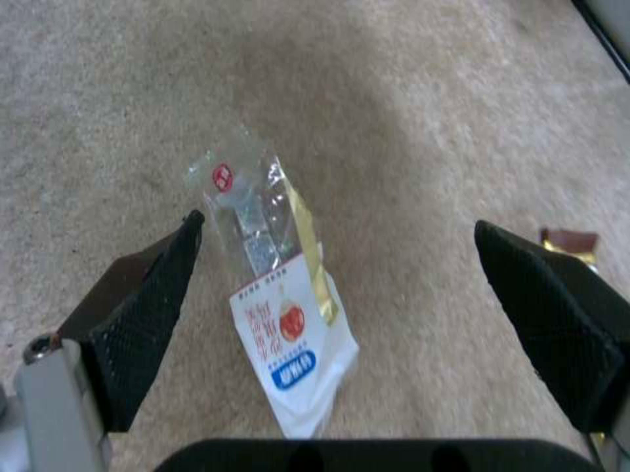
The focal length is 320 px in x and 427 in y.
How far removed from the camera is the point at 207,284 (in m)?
0.190

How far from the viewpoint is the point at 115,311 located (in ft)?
0.250

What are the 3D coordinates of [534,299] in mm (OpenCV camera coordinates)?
(62, 13, 91)

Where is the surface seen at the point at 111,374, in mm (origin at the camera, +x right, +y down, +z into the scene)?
(-46, 24, 73)

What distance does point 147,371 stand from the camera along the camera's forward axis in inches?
3.42

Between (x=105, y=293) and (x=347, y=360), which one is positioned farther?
(x=347, y=360)

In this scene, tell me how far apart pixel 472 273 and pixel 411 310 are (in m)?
0.065

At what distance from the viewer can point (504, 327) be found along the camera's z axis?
248 millimetres

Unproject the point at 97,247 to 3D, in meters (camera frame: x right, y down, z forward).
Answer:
(-0.122, 0.005, 0.179)

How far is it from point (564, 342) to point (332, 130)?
202 millimetres

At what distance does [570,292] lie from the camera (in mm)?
80

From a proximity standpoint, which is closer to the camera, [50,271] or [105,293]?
[105,293]

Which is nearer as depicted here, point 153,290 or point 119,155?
point 153,290

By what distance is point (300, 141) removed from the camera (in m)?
0.244

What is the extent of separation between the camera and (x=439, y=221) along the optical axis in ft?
0.863

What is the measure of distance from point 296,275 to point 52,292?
0.129 m

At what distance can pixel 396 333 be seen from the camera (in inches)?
8.67

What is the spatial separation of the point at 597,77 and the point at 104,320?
52.7 cm

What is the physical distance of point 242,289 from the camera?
18.0cm

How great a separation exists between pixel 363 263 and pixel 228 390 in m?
0.110

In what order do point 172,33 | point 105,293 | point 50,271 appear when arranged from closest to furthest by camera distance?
point 105,293 → point 50,271 → point 172,33

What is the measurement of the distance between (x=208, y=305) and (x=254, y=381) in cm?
4.2

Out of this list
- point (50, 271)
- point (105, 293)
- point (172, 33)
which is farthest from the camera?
point (172, 33)
